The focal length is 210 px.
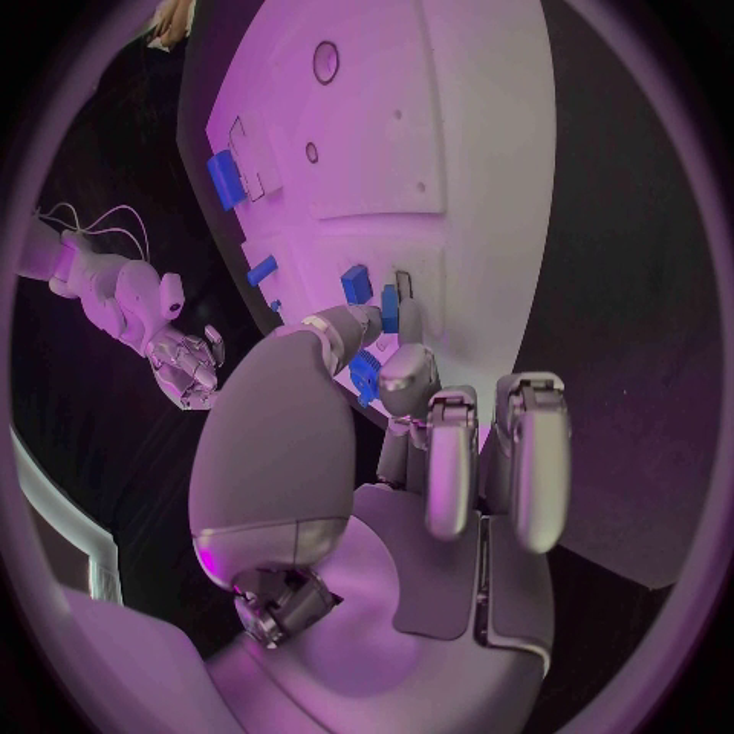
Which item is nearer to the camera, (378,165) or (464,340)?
(378,165)

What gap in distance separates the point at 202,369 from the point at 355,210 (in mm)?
262

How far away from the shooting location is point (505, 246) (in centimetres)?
8.3

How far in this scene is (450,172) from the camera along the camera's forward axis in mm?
78

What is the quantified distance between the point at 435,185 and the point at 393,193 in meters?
0.024

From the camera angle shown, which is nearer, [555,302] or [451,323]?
[555,302]

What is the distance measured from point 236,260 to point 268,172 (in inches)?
11.61

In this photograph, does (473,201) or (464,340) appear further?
(464,340)

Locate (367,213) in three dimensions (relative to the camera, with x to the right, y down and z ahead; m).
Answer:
(-0.002, -0.076, 0.116)

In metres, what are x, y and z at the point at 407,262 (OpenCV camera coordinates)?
(0.022, -0.052, 0.121)

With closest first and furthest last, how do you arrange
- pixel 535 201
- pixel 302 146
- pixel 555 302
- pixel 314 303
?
pixel 535 201, pixel 555 302, pixel 302 146, pixel 314 303

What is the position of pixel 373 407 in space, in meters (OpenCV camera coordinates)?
(0.005, 0.049, 0.319)

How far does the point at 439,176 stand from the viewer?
0.262 feet

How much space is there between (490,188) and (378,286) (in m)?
0.094

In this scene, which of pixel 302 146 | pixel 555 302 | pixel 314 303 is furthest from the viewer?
pixel 314 303

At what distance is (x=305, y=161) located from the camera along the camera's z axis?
0.119 metres

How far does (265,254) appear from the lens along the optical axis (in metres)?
0.236

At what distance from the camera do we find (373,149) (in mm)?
88

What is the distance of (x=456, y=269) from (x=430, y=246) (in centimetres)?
1.8

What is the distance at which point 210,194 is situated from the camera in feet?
0.898

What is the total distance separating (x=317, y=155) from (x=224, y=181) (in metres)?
0.158

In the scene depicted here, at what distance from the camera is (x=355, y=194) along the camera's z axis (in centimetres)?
11.3

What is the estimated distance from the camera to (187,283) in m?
0.521
